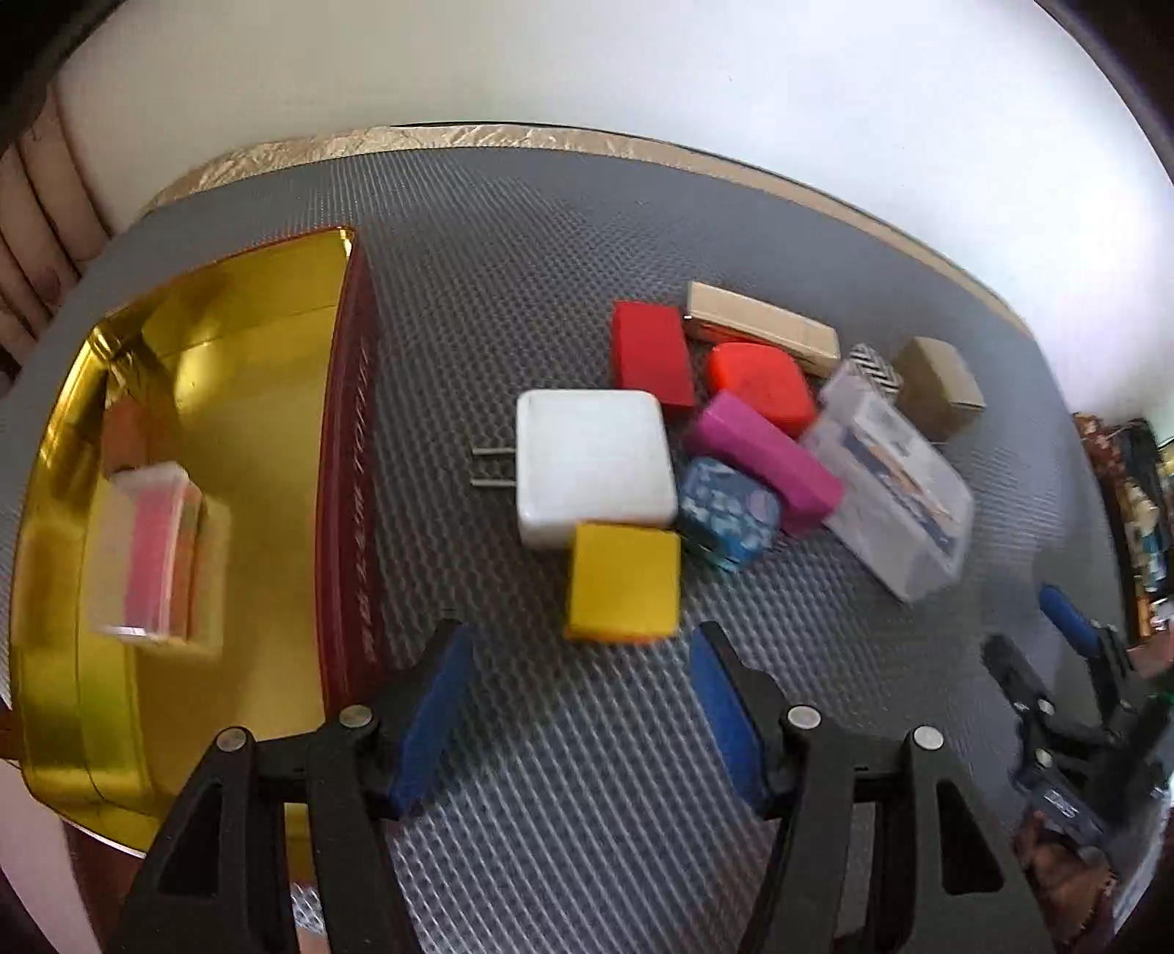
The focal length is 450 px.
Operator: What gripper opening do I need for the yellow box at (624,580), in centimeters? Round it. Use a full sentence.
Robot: The span of the yellow box at (624,580) from edge to edge is 3 cm.
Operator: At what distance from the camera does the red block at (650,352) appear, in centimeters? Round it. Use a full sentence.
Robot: From where the picture was taken, the red block at (650,352) is about 19 cm away.
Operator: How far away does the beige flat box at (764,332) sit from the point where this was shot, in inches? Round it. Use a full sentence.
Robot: The camera is separated from the beige flat box at (764,332) by 8 in.
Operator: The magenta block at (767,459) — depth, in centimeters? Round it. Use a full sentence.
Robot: From the lens, the magenta block at (767,459) is about 16 cm away.
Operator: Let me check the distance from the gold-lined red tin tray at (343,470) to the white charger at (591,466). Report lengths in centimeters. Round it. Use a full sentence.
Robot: Measured in 3D, the distance from the gold-lined red tin tray at (343,470) to the white charger at (591,466) is 8 cm.
